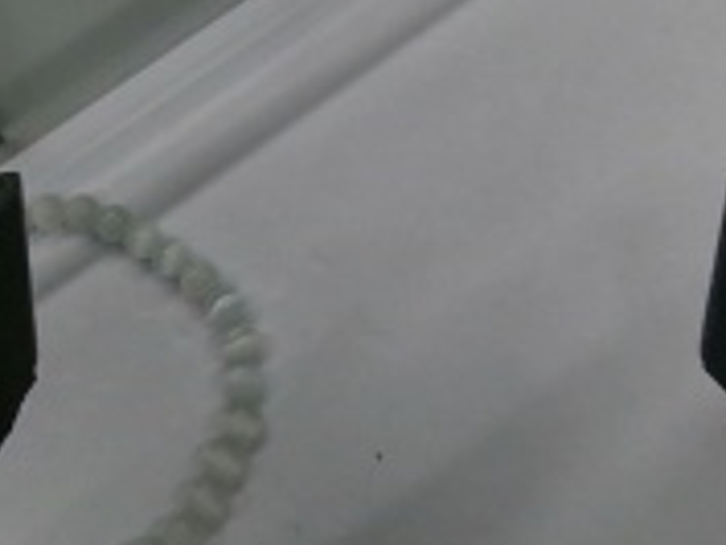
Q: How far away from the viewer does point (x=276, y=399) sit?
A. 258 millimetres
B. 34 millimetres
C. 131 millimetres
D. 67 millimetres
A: C.
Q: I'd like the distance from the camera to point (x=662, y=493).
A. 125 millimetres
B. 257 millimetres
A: A.
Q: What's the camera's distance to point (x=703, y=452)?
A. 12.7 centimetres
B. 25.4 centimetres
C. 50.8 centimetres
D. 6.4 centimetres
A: A.
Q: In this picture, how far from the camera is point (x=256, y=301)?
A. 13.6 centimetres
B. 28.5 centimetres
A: A.
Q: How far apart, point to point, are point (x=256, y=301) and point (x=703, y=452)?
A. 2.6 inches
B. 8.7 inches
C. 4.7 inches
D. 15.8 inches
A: A.
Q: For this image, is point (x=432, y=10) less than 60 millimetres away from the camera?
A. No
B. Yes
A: A.
